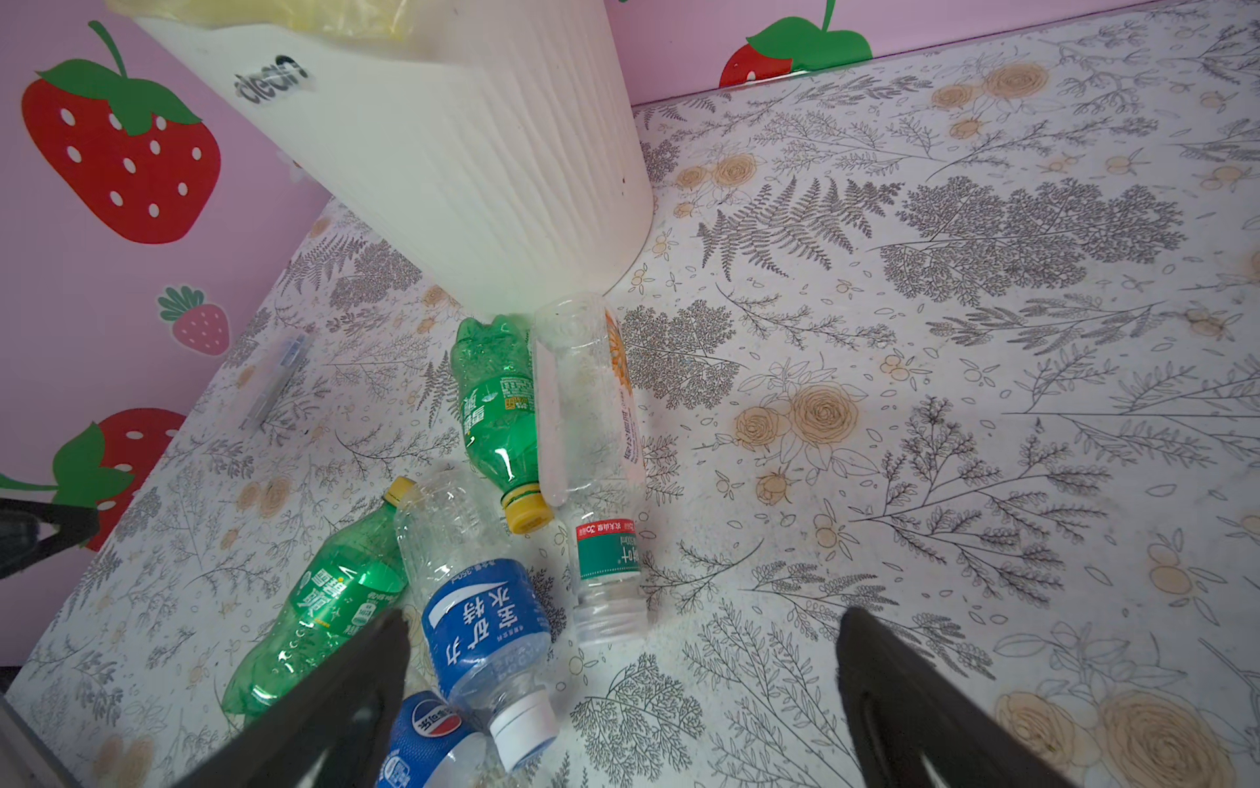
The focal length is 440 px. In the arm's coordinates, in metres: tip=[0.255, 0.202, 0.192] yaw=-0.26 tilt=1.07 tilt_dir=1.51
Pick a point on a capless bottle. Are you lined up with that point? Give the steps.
Capless bottle: at (592, 477)
Where the gripper would land if lowered vertically: (734, 665)
Offset right in the picture ~ -0.060 m
Offset up in the picture ~ 0.088 m
Picture right, in the arm's axes = (cos(yaw), sin(yaw)) = (cos(-0.26), sin(-0.26)) = (0.966, -0.257)
Picture up, in the arm's axes = (-sin(yaw), cos(yaw)) = (0.257, 0.966)
Move = offset right * picture right + offset up * picture up = -0.060 * (0.966, -0.257) + 0.088 * (0.257, 0.966) = (-0.035, 0.100) m
Target = tip + move = (0.255, 0.202) + (-0.035, 0.100) = (0.220, 0.302) m
Length of the move = sqrt((-0.035)**2 + 0.100**2) = 0.106 m
Lined up (within 0.02 m)? 0.106 >= 0.02, so no
